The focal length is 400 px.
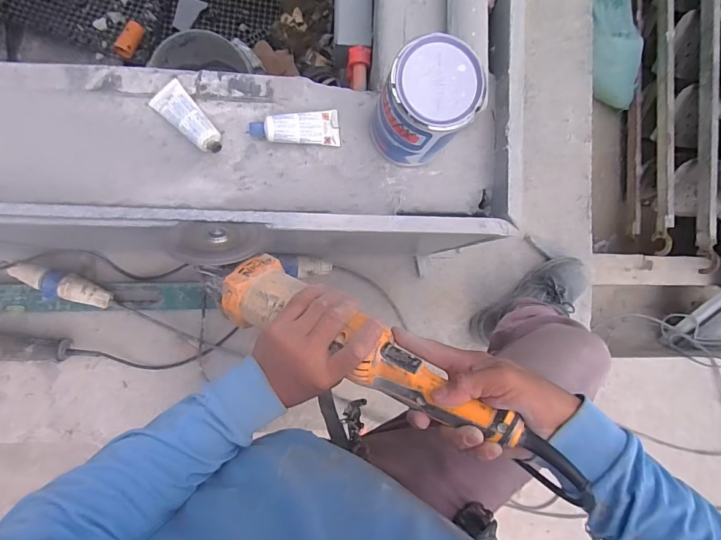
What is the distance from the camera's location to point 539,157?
0.98m

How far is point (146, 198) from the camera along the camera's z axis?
50.8cm

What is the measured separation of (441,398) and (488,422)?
1.60 inches

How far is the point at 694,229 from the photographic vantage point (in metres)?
1.55

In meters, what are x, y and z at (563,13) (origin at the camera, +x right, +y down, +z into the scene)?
(0.529, -0.670, 1.037)

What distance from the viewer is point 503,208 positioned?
1.681 feet

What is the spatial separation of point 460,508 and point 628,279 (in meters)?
1.59

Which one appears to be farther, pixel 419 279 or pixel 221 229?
pixel 419 279

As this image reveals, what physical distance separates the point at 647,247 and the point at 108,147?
6.432 ft

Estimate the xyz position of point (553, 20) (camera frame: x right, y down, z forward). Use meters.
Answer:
(0.499, -0.645, 1.028)

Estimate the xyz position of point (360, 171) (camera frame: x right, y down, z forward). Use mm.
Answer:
(0, -130, 521)

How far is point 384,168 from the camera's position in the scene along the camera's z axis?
524mm

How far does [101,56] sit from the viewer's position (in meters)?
1.49

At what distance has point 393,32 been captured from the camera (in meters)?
0.54

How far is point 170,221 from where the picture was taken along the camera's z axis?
17.72 inches

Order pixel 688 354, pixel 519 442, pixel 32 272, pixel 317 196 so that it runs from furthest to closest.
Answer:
pixel 688 354 → pixel 32 272 → pixel 317 196 → pixel 519 442

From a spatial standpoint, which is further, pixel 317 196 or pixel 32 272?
pixel 32 272

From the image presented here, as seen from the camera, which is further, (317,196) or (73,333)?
(73,333)

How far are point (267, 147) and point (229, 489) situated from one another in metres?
0.39

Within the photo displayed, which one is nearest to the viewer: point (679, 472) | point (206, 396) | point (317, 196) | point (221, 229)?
point (206, 396)

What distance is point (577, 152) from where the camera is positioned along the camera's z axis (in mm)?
1015

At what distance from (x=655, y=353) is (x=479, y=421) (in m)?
2.05

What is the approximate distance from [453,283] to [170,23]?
1.51 meters
